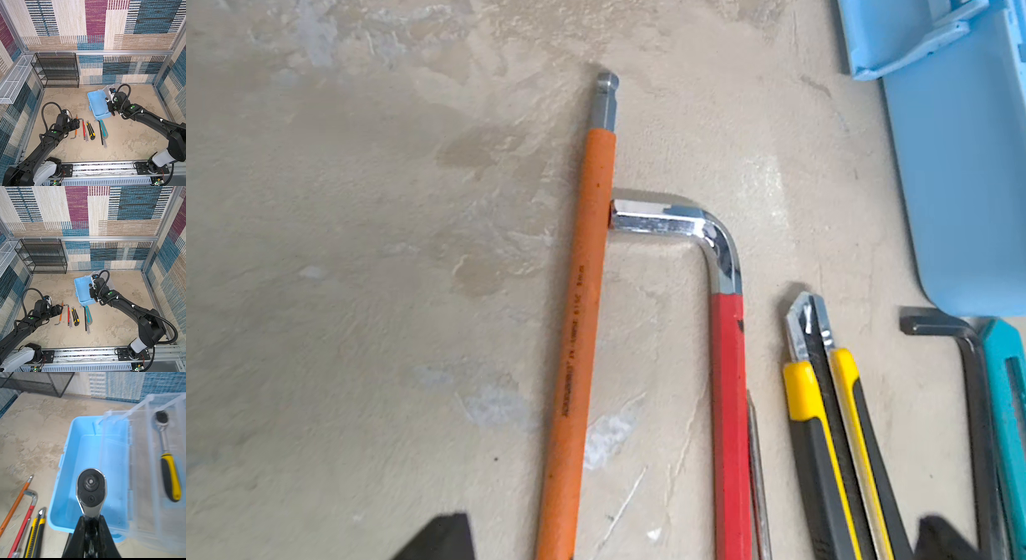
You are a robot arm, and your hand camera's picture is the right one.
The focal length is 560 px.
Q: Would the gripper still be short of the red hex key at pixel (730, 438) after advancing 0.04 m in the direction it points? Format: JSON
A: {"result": true}
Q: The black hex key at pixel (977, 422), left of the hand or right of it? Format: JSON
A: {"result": "right"}
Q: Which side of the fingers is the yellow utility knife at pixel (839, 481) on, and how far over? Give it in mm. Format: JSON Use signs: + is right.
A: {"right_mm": 56}
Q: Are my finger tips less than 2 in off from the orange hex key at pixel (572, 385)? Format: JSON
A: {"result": false}
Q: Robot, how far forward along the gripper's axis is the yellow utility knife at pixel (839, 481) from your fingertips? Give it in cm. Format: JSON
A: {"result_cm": 8.0}
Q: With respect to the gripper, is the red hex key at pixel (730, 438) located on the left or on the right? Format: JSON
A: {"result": "right"}
